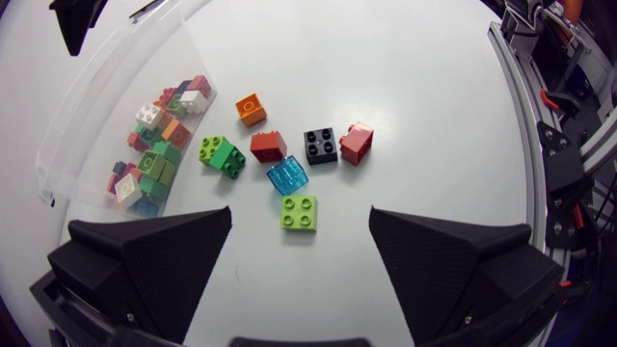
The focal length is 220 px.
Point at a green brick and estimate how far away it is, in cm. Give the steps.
Pixel: (299, 215)
Edge pixels: (281, 213), (316, 213)
Span in pixels = 316 − 281 = 35 px
Real span ≈ 3.2 cm
Depth = focal length × real span / span in pixels = 220 × 3.2 / 35 = 20.1 cm
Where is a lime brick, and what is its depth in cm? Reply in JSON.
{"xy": [150, 165], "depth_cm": 22.5}
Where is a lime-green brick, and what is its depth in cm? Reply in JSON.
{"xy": [210, 143], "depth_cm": 25.8}
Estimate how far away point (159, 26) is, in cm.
17.9
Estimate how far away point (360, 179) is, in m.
0.22
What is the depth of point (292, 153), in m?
0.25
